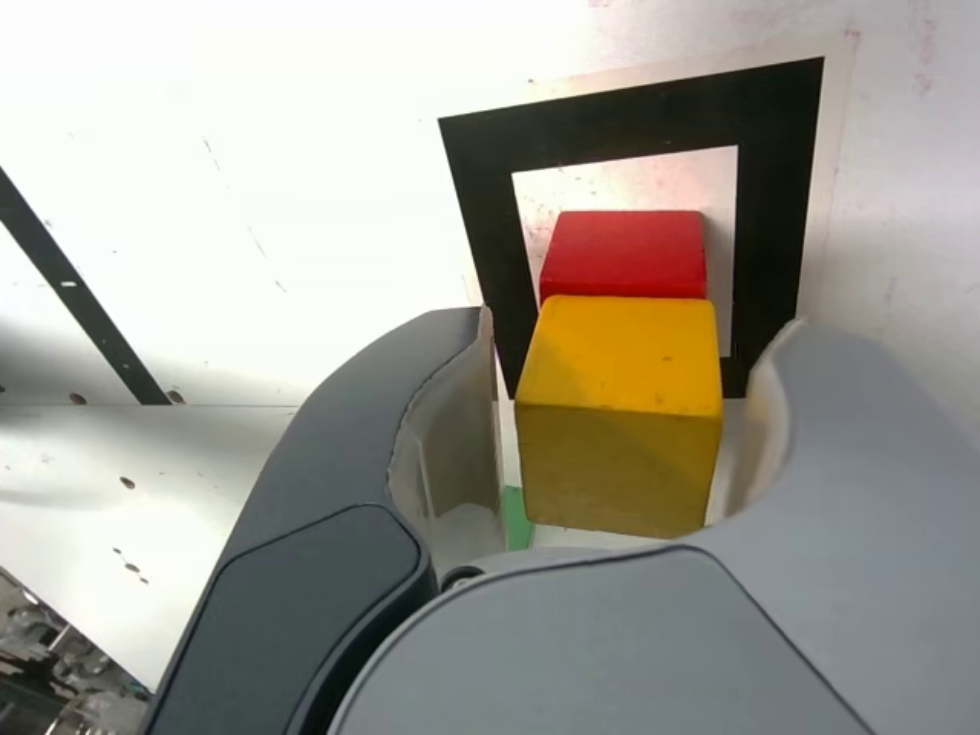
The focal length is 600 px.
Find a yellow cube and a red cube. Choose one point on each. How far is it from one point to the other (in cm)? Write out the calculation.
Yellow cube: at (617, 406), depth ≈ 11.4 cm
Red cube: at (604, 253), depth ≈ 15.5 cm
Difference in the image plane ≈ 3.7 cm
Depth difference = 15.5 − 11.4 = 4.1 cm
Total distance = √(difference in the image plane² + depth difference²) = √(3.7² + 4.1²) = 5.5 cm
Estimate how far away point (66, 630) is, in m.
2.447
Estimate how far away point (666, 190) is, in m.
0.166
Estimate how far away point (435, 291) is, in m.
0.207
